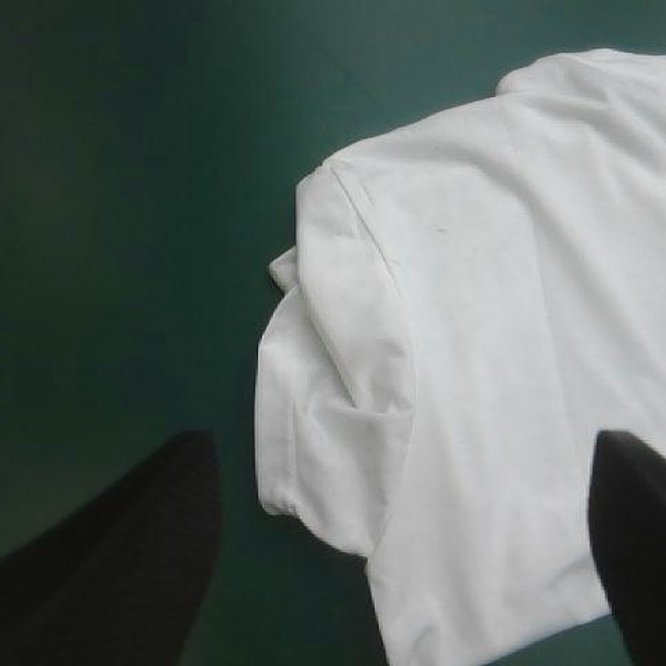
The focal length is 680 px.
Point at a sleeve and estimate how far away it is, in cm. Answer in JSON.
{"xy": [336, 373], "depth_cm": 37.3}
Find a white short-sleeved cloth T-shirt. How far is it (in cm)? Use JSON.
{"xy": [608, 243], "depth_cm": 39.9}
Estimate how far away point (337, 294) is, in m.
0.373
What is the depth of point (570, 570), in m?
0.353
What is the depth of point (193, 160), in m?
0.412
